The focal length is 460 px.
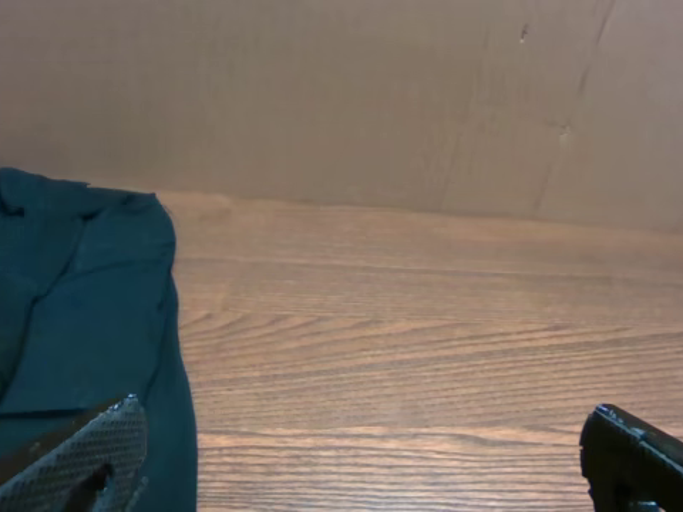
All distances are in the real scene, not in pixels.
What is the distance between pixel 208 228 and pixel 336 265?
153mm

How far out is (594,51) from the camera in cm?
54.5

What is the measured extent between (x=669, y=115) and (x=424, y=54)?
0.358 meters

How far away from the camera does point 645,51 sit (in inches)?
21.68

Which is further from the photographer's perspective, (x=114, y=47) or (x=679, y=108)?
(x=679, y=108)

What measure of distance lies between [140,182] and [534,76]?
0.507 m

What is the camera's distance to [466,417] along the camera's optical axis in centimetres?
32.4

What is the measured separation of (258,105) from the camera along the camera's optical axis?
54.9cm

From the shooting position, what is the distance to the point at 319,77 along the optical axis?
21.07 inches

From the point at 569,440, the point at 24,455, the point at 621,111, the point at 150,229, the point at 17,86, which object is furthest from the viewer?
the point at 621,111

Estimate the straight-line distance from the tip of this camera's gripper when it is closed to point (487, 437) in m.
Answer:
0.253

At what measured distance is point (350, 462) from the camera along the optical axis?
284 mm

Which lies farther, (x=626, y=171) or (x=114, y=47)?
(x=626, y=171)

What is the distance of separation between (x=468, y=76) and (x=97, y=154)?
1.494 feet

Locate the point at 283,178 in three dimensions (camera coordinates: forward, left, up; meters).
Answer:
(0.603, 0.074, 0.100)

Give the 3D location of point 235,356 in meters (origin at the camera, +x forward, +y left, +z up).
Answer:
(0.353, 0.079, -0.076)

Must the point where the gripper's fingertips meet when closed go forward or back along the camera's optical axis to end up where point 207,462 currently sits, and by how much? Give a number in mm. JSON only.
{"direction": "forward", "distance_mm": 178}

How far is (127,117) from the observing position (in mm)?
546

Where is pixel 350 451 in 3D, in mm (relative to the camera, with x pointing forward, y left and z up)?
(291, -6, -124)

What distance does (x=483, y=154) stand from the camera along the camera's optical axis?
606 millimetres

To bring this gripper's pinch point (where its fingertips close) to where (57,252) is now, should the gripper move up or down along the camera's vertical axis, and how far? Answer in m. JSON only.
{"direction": "up", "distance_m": 0.037}

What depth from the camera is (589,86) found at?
1.862ft

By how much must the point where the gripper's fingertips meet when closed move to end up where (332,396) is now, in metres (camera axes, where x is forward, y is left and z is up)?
(0.233, 0.011, -0.065)

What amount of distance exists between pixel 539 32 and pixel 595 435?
56.1 cm

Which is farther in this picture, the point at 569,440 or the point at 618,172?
the point at 618,172

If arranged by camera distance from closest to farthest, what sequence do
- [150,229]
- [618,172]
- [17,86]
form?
1. [150,229]
2. [17,86]
3. [618,172]

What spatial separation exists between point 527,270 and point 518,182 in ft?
0.540
